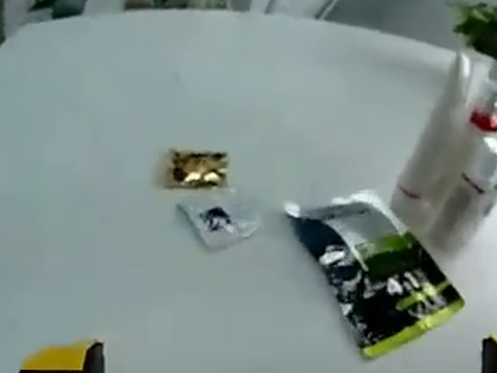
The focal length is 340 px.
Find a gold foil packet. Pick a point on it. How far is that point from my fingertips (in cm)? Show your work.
Where the fingertips would meet: pixel (275, 330), depth ~ 12.4 cm
Gold foil packet: pixel (191, 169), depth ~ 33.4 cm
Ahead = object depth - fingertip depth = 33.4 - 12.4 = 21.0 cm
Right of the fingertips ~ -9.0 cm
Down from the fingertips ~ -8.3 cm
Total distance = sqrt(ahead**2 + right**2 + down**2) = sqrt(21.0**2 + (-9.0)**2 + (-8.3)**2) = 24.3 cm
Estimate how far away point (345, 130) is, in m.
0.462
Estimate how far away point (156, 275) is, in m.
0.237
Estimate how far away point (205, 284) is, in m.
0.240
